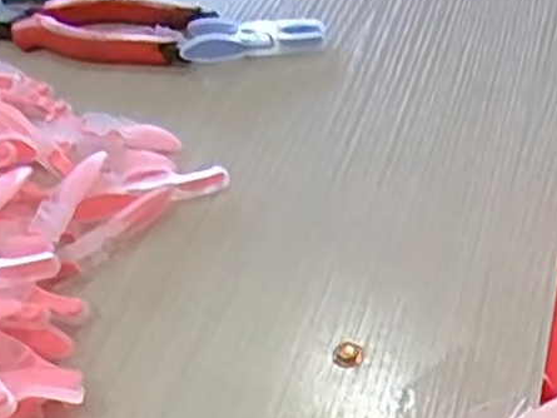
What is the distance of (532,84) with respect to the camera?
1.369ft

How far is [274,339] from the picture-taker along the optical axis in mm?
340

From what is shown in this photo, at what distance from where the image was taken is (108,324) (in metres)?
0.359

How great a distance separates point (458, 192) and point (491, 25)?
12.5 centimetres

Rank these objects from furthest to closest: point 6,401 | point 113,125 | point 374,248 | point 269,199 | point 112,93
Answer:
point 112,93 → point 113,125 → point 269,199 → point 374,248 → point 6,401

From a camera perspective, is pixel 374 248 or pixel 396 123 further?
pixel 396 123

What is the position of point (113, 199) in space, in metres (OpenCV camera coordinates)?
(-0.077, -0.004, 0.402)

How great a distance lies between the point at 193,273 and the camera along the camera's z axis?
0.376m

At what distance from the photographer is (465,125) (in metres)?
0.408

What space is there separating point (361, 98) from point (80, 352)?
19.2 centimetres

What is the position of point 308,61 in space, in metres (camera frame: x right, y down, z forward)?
(0.017, -0.081, 0.469)

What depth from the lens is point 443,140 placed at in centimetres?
40.3

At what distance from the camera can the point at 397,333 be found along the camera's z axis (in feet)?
1.076

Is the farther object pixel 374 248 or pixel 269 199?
pixel 269 199

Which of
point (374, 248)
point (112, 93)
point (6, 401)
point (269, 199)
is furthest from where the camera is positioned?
point (112, 93)

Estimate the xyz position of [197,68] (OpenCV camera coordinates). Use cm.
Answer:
(-4.6, -7.9, 48.6)

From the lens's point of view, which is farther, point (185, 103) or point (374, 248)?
point (185, 103)

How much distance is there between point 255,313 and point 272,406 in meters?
0.047

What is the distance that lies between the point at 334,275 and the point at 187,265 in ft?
0.225

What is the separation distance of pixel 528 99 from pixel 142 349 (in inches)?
8.64

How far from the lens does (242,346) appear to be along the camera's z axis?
341 millimetres

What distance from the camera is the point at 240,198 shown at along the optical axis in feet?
1.327

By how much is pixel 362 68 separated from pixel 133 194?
14.3 centimetres
